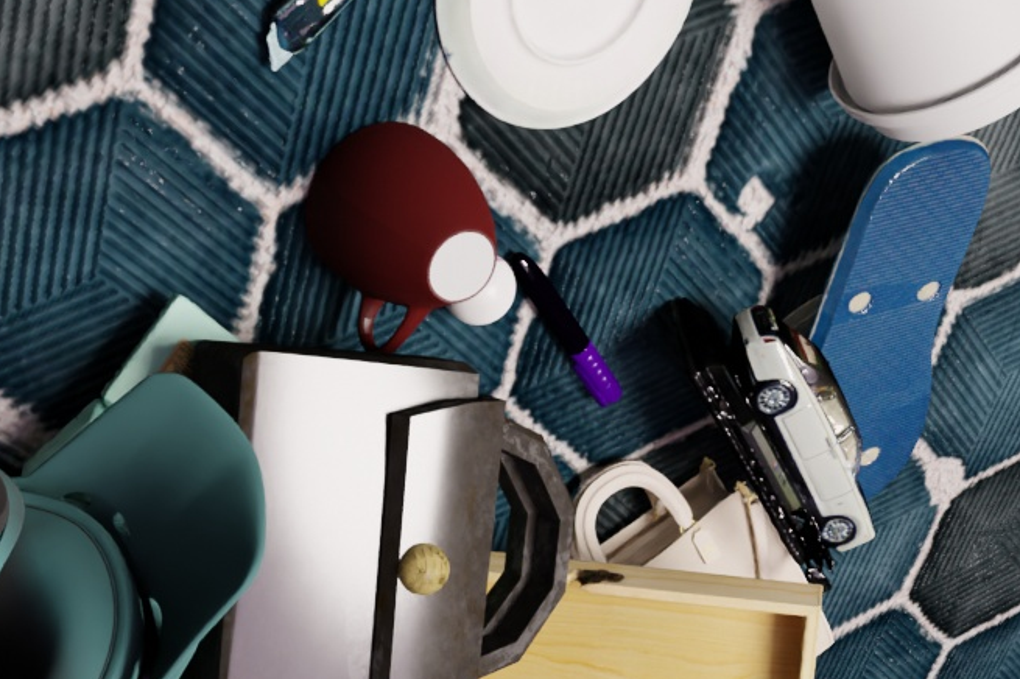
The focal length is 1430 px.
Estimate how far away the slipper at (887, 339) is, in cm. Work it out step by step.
Edges: (964, 138), (866, 497)
Physical size across the view ≈ 23.7 cm
Apparent size = √((964 − 866)² + (497 − 138)²) = 372 px
Distance from the camera = focal length × physical size / apparent size = 1430 × 23.7 / 372 = 91.1 cm
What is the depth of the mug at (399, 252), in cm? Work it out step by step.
Edges: (356, 129), (449, 306)
Physical size across the view ≈ 10.1 cm
Apparent size = √((449 − 356)² + (306 − 129)²) = 200 px
Distance from the camera = focal length × physical size / apparent size = 1430 × 10.1 / 200 = 72.2 cm
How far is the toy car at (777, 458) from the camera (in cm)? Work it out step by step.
Edges: (681, 297), (828, 588)
Physical size across the view ≈ 19.7 cm
Apparent size = √((828 − 681)² + (588 − 297)²) = 326 px
Distance from the camera = focal length × physical size / apparent size = 1430 × 19.7 / 326 = 86.4 cm
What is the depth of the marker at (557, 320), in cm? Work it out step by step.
Edges: (514, 253), (614, 404)
Physical size across the view ≈ 10.6 cm
Apparent size = √((614 − 514)² + (404 − 253)²) = 181 px
Distance from the camera = focal length × physical size / apparent size = 1430 × 10.6 / 181 = 83.7 cm
